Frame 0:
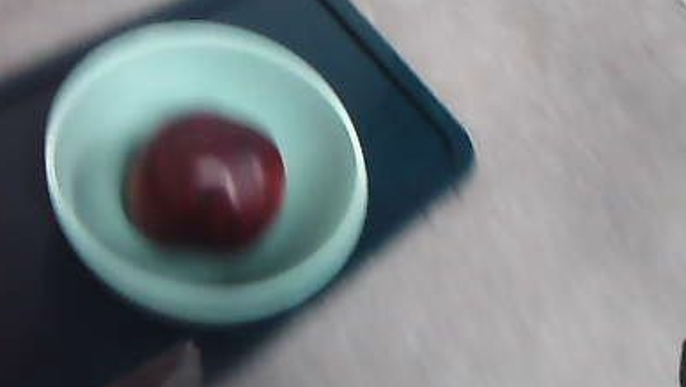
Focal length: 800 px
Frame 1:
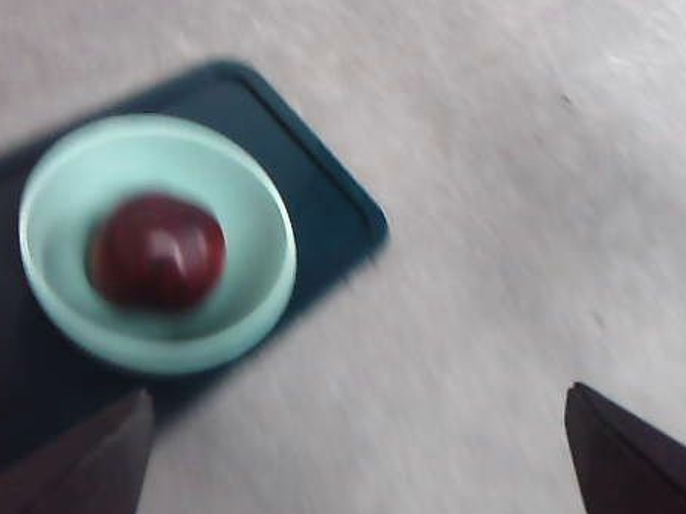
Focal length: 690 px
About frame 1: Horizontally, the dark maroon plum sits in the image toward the left.
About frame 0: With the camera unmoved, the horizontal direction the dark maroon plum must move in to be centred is right.
